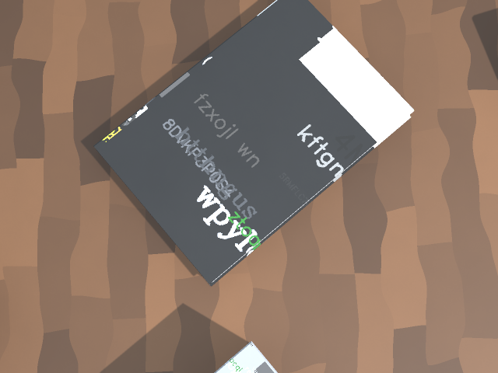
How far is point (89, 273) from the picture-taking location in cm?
50.5

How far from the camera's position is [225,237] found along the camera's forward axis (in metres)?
0.49

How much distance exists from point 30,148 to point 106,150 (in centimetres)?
5.7

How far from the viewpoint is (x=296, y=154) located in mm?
504

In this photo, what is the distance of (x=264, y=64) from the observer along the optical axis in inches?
20.47

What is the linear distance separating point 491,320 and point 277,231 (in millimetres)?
144

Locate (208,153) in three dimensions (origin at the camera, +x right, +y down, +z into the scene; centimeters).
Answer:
(-2.6, -2.1, 50.7)

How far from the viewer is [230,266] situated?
0.49 meters

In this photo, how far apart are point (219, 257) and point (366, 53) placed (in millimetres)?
172

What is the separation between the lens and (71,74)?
1.765 ft

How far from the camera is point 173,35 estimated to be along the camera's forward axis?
542 mm

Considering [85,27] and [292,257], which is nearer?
[292,257]

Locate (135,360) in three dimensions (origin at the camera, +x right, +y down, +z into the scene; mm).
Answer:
(-71, 109, 490)

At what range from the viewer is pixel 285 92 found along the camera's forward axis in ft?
1.69

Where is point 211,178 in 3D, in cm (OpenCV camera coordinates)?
(-2.4, -0.5, 50.2)

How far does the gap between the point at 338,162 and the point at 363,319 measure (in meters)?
0.10

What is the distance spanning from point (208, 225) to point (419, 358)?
15.4cm

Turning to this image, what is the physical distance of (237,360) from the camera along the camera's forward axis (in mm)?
437

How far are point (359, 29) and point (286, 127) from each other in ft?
0.30
